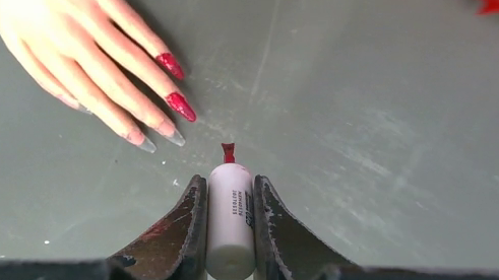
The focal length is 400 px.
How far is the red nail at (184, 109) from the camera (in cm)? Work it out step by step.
Actual span: about 2.4 cm
Endpoints: (170, 95), (195, 120)
Apparent span = sqrt((195 - 170)^2 + (120 - 95)^2) = 35 px
Depth = focal length * actual span / apparent span = 400 * 2.4 / 35 = 27.4 cm
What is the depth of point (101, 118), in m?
0.272
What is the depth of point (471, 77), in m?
0.255
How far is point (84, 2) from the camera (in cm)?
24.6
